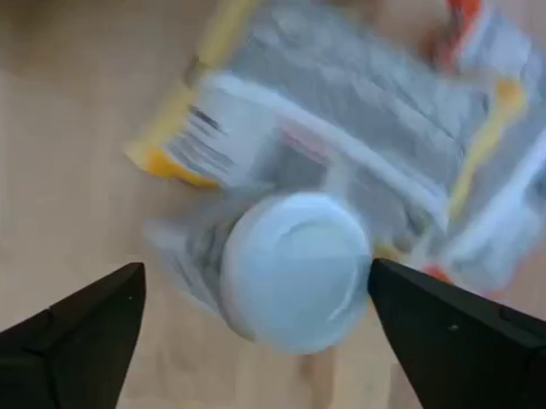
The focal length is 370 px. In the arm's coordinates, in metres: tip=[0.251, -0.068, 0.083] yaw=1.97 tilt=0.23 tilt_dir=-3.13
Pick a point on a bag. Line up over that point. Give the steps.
Bag: at (388, 147)
Spot straight below the gripper: (254, 272)
Error right in the picture: about 0.063 m
Error up in the picture: about 0.038 m
Picture right, in the arm's axes = (cos(yaw), sin(yaw)) = (cos(1.97), sin(1.97)) = (-0.389, 0.921)
Picture up, in the arm's axes = (-sin(yaw), cos(yaw)) = (-0.921, -0.389)
Move = error right * picture right + error up * picture up = 0.063 * (-0.389, 0.921) + 0.038 * (-0.921, -0.389) = (-0.060, 0.043) m
New position = tip + move = (0.251, -0.068) + (-0.060, 0.043) = (0.191, -0.025) m
Distance to move = sqrt((-0.060)^2 + 0.043^2) = 0.074 m
Lined up already (within 0.02 m)? 0.074 >= 0.02, so no
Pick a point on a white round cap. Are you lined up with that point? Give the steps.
White round cap: at (298, 270)
Spot straight below the gripper: (254, 272)
Error right in the picture: about 0.011 m
Error up in the picture: about 0.002 m
Picture right, in the arm's axes = (cos(yaw), sin(yaw)) = (cos(1.97), sin(1.97)) = (-0.389, 0.921)
Picture up, in the arm's axes = (-sin(yaw), cos(yaw)) = (-0.921, -0.389)
Move = error right * picture right + error up * picture up = 0.011 * (-0.389, 0.921) + 0.002 * (-0.921, -0.389) = (-0.006, 0.009) m
New position = tip + move = (0.251, -0.068) + (-0.006, 0.009) = (0.245, -0.059) m
Distance to move = sqrt((-0.006)^2 + 0.009^2) = 0.011 m
Lined up (within 0.02 m)? 0.011 < 0.02, so yes
